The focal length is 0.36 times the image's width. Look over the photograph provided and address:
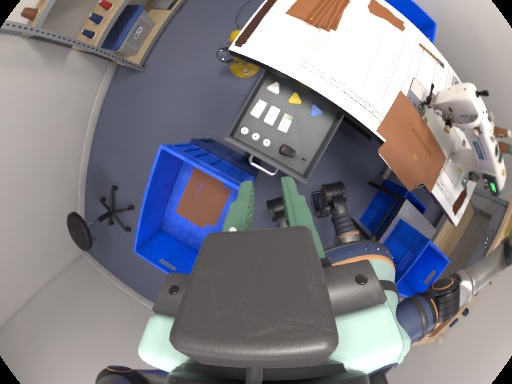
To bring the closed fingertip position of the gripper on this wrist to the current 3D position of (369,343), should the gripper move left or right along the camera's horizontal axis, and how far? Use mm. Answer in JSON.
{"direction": "right", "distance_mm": 19}

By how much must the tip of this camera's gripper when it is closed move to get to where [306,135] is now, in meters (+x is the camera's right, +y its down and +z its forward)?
(0.151, -0.177, 0.386)

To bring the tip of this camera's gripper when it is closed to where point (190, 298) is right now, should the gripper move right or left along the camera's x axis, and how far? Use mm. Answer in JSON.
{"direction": "left", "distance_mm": 24}

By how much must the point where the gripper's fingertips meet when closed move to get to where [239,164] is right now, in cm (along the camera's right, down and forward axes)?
(-9.4, -13.4, 74.5)

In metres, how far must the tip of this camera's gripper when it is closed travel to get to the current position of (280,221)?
0.677

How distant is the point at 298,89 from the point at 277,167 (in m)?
0.268

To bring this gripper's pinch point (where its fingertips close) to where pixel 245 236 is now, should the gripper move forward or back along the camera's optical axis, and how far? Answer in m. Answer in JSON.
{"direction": "back", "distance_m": 0.120}

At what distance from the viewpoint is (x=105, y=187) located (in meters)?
1.378

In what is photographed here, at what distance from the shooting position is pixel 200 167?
63.3 centimetres

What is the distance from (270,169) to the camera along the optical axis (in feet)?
4.069

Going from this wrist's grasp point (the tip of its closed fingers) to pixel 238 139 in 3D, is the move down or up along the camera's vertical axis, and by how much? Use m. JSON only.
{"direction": "up", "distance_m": 0.164}

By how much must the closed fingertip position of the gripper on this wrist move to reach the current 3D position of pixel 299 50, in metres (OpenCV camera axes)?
(0.109, -0.384, 0.220)

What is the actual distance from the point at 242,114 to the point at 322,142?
10.61 inches

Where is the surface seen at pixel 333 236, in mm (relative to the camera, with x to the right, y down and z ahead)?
(623, 358, 1353)

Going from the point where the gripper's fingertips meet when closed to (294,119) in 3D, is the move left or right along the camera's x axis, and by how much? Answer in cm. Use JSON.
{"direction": "right", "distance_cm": 11.2}

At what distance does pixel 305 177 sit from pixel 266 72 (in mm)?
350

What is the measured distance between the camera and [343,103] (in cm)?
42.3

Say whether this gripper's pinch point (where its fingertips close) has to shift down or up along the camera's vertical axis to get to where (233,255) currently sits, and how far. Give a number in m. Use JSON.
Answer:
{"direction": "down", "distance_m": 0.020}

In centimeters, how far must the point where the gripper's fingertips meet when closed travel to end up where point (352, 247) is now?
38.7

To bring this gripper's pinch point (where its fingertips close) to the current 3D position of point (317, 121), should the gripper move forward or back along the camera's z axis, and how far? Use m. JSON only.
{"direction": "forward", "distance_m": 0.370}
